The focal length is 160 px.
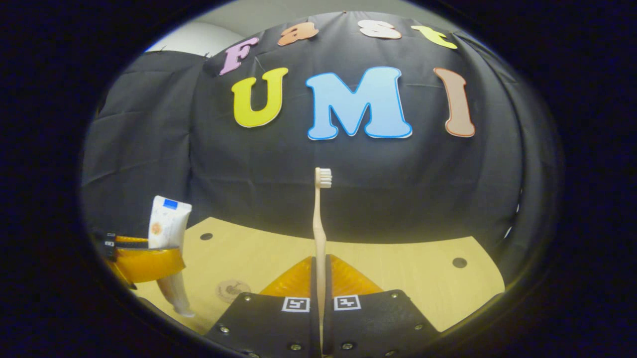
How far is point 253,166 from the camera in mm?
651

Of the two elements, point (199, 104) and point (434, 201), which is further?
point (199, 104)

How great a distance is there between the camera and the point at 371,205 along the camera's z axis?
20.77 inches

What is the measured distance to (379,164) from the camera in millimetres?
485

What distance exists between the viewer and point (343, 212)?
22.36 inches

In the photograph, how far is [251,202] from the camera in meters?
0.705

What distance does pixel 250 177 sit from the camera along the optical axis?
2.199 ft

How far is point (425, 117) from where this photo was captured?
0.384 m

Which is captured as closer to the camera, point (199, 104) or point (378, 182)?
point (378, 182)

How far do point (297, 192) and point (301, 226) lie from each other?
0.571 ft

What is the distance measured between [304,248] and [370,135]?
451 mm

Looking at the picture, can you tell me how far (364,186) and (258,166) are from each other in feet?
1.447

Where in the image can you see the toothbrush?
[319, 223]

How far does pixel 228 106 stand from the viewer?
2.016 feet

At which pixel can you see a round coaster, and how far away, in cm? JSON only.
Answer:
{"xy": [232, 289], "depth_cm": 25.2}

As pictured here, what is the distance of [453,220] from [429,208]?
0.136 meters

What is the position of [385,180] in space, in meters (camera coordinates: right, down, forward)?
(0.214, -0.010, 0.491)

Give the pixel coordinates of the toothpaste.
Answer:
[166, 231]

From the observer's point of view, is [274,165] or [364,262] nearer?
[364,262]

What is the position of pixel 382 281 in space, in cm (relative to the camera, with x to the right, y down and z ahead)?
(15.0, 26.4, 28.9)

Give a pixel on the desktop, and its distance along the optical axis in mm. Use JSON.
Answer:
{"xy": [423, 278], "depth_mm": 261}
